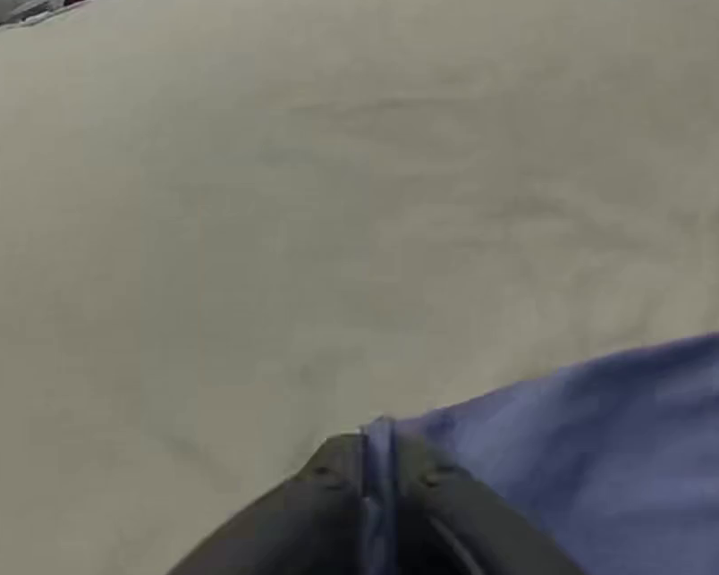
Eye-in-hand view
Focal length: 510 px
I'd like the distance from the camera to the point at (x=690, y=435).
Roughly 0.153 metres
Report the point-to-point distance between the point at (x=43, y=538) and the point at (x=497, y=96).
Roughly 0.365 metres
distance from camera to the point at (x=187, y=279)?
Roughly 0.252 metres
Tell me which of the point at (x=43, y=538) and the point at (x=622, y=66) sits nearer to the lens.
The point at (x=43, y=538)
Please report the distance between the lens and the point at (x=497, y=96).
Roughly 0.329 metres
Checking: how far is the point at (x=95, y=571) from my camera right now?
Roughly 0.161 metres
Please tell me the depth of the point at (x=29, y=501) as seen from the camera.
Roughly 0.180 metres
